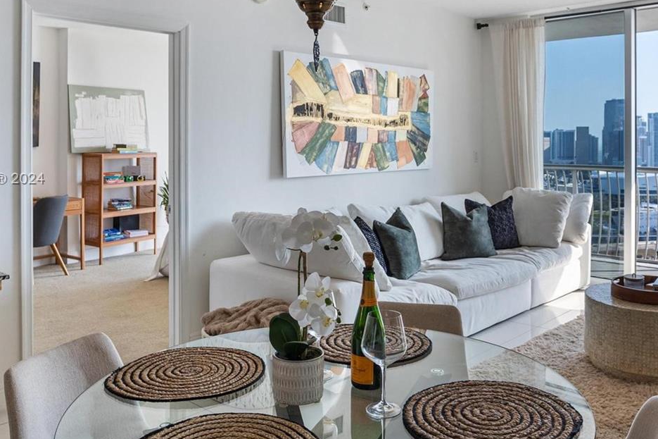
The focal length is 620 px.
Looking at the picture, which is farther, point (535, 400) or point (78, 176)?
point (78, 176)

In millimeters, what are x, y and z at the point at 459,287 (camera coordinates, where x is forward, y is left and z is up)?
(3965, -841, -429)

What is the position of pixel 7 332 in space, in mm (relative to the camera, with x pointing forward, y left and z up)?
(3275, 1582, -552)

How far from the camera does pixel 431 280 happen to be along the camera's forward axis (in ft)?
13.2

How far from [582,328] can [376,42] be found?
8.82ft

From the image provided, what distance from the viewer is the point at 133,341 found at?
4.29 meters

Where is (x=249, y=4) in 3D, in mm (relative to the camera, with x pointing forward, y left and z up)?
(4109, 523, 1432)

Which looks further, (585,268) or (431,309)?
(585,268)

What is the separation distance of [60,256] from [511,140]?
4709 mm

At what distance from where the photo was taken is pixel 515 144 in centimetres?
584

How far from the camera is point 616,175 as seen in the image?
18.1 feet

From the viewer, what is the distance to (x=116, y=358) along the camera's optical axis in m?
2.01

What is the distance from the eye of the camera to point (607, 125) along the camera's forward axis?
17.7 feet

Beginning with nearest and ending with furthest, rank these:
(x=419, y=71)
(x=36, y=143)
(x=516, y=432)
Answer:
(x=516, y=432) < (x=419, y=71) < (x=36, y=143)

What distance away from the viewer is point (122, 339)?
4.35m

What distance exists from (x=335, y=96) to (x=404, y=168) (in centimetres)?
100

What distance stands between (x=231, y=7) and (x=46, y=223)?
10.4 feet

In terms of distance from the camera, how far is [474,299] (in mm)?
4087

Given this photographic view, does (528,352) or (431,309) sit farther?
(528,352)

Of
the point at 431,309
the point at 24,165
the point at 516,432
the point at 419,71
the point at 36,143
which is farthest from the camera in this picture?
the point at 36,143

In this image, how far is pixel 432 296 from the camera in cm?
376

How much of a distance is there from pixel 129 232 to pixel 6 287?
4.29 m

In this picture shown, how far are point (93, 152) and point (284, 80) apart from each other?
3695 millimetres
